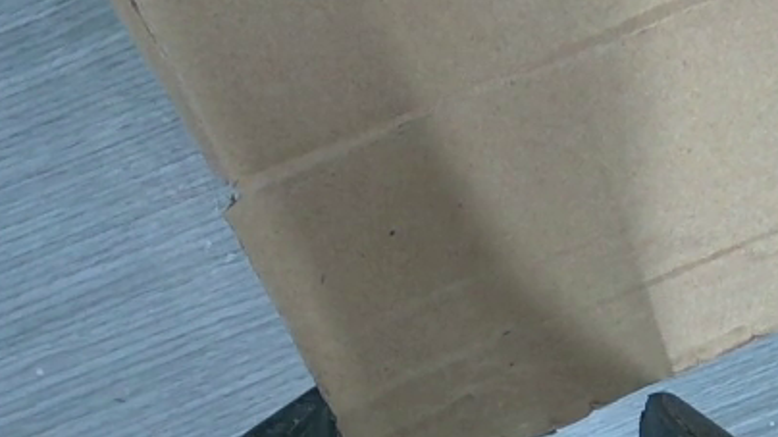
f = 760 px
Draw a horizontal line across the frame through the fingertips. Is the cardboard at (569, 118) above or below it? Above
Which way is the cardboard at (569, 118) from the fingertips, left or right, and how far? Right by 0.013m
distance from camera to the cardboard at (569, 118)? Roughly 0.113m
